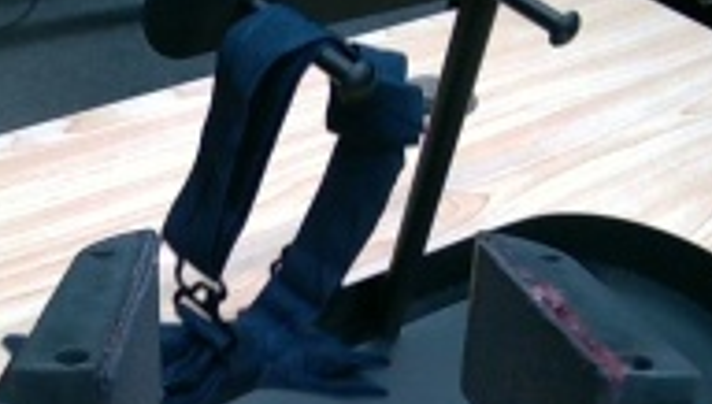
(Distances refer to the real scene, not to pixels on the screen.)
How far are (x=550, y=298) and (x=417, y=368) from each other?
0.874ft

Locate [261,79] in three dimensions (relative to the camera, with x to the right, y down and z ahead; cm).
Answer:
(-2.0, -2.5, 16.9)

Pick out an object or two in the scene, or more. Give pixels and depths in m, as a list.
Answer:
- dark blue strap (339, 231): 0.217 m

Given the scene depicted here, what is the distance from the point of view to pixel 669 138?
52.2 centimetres

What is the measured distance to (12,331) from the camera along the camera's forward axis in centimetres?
33.1

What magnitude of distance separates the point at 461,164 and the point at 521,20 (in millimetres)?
193

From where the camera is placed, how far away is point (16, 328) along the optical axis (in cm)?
33.2

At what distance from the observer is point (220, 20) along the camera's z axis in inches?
7.13

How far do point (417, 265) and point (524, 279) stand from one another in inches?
9.56

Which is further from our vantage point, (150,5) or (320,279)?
(320,279)

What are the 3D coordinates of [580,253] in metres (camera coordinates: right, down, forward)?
(0.107, 0.026, 0.412)

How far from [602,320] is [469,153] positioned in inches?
15.83

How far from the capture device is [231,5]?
181 mm

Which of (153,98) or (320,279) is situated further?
(153,98)

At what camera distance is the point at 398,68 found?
6.91 inches

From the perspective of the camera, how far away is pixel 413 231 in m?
0.318

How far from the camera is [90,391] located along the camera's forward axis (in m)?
0.069

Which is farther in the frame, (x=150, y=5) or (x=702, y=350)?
(x=702, y=350)
